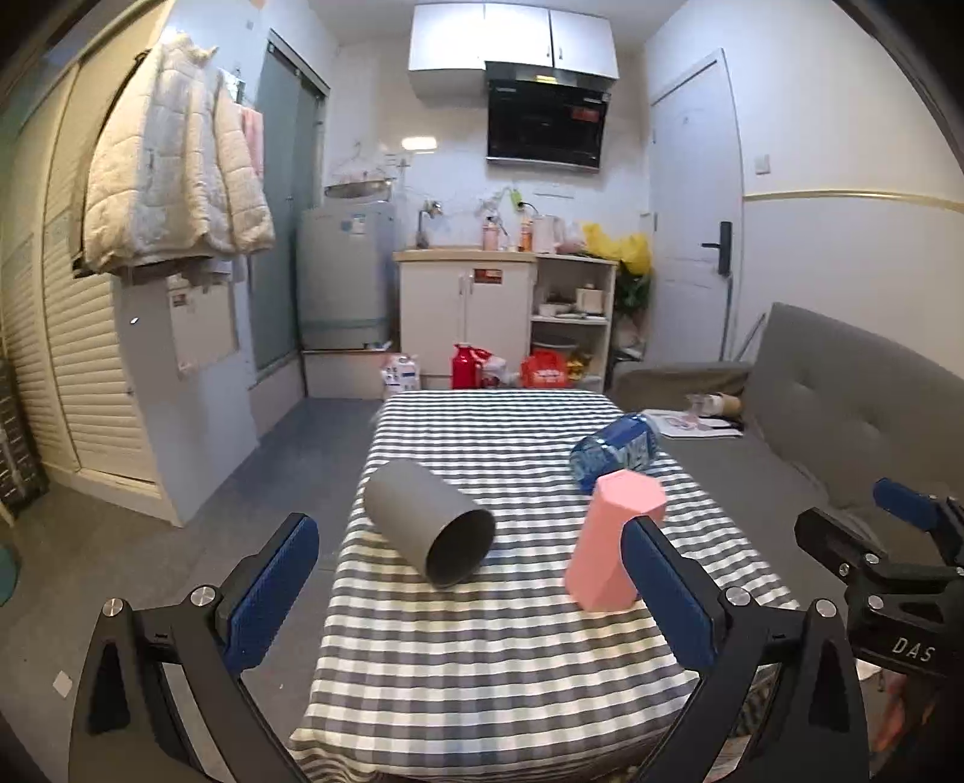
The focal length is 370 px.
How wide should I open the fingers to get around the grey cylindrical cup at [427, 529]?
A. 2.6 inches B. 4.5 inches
A. 2.6 inches
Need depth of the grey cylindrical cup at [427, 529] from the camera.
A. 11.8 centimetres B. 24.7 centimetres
B. 24.7 centimetres
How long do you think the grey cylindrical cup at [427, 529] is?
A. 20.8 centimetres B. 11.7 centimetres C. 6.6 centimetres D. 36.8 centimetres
B. 11.7 centimetres
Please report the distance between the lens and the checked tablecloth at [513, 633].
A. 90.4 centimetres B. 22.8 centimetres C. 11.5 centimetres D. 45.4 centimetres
B. 22.8 centimetres
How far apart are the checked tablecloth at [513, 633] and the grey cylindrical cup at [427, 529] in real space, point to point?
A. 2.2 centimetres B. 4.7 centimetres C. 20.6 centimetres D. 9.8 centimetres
D. 9.8 centimetres
